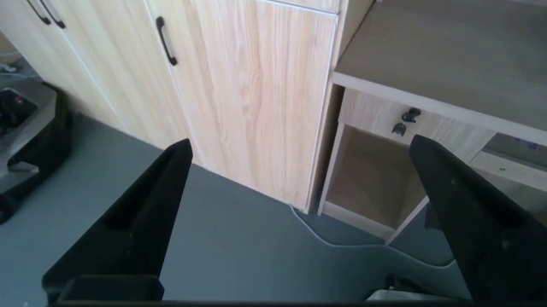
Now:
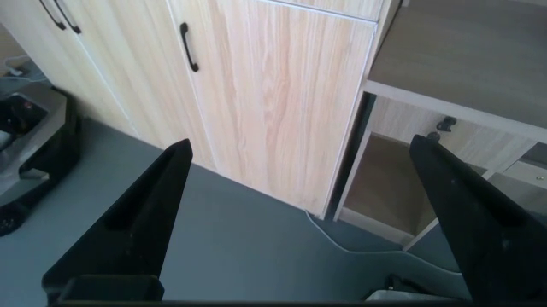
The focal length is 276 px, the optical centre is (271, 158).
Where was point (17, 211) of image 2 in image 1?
[7, 203]
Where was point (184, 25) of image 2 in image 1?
[160, 18]
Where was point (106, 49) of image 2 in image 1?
[90, 44]
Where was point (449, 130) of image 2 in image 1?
[413, 120]
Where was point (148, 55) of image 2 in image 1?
[129, 49]
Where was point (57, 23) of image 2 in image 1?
[42, 18]
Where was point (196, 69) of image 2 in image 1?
[174, 63]
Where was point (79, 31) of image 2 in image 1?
[64, 26]
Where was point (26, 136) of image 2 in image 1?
[16, 129]
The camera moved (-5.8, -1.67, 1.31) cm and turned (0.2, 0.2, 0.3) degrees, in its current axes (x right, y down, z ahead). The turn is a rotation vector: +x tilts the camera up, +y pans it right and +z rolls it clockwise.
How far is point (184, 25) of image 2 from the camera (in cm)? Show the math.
Match in image 1: (160, 18)
Lens distortion: small
With the camera's turn undone = (160, 18) rotated by (-0.2, -0.2, -0.3) degrees = (158, 20)
Parallax in x = 158 − 184 = -26 px
Pixels from centre = 158 − 271 = -113 px
Depth = (focal length × move right − pixels from centre × move ahead) ÷ parallax = (276 × (-5.8) − (-113) × 1.31) ÷ (-26) = (-1600.8 − (-148.03)) ÷ (-26) = -1452.77 ÷ (-26) = 55.9 cm
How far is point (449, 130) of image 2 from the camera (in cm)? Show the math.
Match in image 1: (413, 120)
Lens distortion: small
With the camera's turn undone = (413, 120) rotated by (-0.2, -0.2, -0.3) degrees = (412, 120)
Parallax in x = 412 − 449 = -37 px
Pixels from centre = 412 − 271 = 141 px
Depth = (focal length × move right − pixels from centre × move ahead) ÷ parallax = (276 × (-5.8) − 141 × 1.31) ÷ (-37) = (-1600.8 − 184.71) ÷ (-37) = -1785.51 ÷ (-37) = 48.3 cm
